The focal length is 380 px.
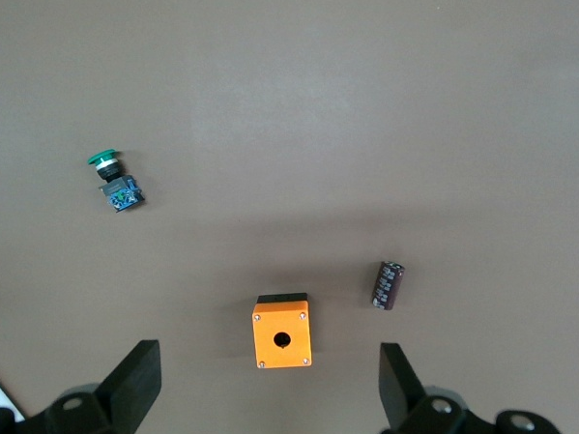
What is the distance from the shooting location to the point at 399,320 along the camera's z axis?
54.7 cm

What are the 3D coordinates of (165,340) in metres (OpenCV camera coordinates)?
(-0.186, 0.186, 0.564)

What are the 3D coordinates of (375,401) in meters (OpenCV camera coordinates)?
(0.133, 0.285, 0.570)

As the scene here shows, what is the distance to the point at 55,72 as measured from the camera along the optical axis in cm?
50.3

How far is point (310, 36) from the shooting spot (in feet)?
1.587

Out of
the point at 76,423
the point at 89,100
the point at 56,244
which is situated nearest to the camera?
the point at 76,423

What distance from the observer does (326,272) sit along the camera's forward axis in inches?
21.17

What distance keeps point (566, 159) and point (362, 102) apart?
29.2cm

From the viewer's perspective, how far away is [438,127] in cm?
49.8

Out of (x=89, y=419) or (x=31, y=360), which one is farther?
(x=31, y=360)

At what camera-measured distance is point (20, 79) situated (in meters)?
0.506

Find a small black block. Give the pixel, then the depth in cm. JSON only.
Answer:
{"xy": [389, 285], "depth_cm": 51.2}

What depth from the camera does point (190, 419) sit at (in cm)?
58.7

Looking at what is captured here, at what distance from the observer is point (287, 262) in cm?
53.7

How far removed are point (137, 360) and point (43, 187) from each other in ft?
1.652

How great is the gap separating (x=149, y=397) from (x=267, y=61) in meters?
0.445

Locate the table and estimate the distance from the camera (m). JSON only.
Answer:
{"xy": [269, 393], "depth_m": 0.574}

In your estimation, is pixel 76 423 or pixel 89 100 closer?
pixel 76 423

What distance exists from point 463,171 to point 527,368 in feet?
1.047
